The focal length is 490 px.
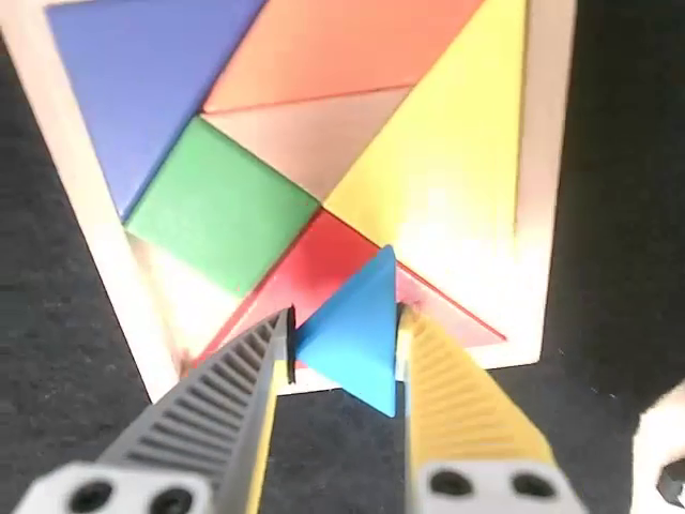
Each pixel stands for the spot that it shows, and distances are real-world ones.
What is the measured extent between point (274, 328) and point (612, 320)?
0.110 m

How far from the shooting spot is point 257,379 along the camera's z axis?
3.95 inches

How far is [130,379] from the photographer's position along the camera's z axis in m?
0.157

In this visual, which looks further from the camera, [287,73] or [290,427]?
[290,427]

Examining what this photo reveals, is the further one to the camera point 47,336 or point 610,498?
point 610,498

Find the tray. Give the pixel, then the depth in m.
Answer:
(550, 161), 0.123 m

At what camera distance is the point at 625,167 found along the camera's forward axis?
0.134 m

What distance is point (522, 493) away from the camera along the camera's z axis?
0.242 ft

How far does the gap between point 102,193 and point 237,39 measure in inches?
2.09

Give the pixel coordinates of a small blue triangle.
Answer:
(353, 333)

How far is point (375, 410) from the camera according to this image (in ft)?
0.539

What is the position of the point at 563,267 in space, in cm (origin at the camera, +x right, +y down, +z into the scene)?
(7.0, 0.5, 14.7)

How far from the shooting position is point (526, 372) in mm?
164

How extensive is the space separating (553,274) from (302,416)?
0.093m

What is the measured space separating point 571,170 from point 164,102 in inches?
4.28

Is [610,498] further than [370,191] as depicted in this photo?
Yes

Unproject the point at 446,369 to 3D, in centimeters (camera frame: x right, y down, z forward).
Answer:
(2.5, 2.5, 10.4)

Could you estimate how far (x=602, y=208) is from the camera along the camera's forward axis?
0.140 metres

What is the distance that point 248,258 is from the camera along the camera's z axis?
0.135 m
